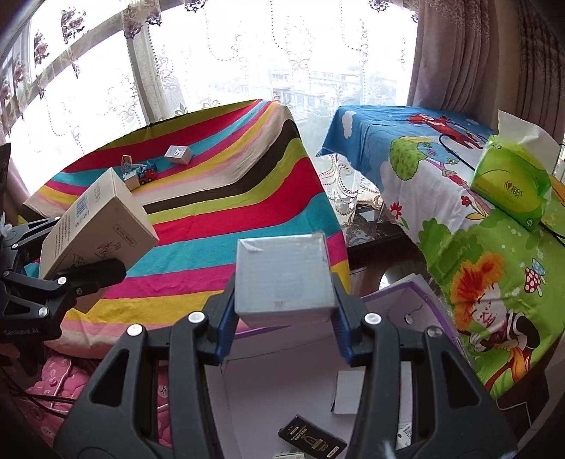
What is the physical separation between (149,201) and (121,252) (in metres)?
0.417

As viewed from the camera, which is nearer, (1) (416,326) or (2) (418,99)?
(1) (416,326)

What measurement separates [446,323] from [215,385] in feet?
1.022

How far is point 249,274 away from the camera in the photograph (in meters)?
0.092

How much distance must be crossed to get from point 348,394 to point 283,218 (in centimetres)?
28.5

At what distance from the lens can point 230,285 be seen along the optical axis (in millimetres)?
98

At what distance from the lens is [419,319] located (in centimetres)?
23.5

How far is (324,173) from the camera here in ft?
2.673

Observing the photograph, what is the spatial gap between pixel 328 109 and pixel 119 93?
72.1cm

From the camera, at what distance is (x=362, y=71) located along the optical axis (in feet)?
1.809

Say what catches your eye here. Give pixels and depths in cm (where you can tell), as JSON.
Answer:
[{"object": "grey square box", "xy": [284, 279], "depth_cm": 8.9}, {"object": "cartoon cloth", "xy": [441, 212], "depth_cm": 25.7}, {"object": "black box", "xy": [311, 441]}, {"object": "striped table", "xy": [219, 198], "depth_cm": 42.5}, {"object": "green tissue pack", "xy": [512, 187]}]

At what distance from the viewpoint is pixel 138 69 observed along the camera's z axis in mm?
440

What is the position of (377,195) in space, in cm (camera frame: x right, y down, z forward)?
(43.7, -12.1, 96.9)

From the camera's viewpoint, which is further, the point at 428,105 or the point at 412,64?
the point at 428,105

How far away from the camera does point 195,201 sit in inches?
16.77

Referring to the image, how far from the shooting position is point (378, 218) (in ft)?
3.410

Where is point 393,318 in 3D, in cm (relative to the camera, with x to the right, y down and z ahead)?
(17.2, 15.7, 29.2)
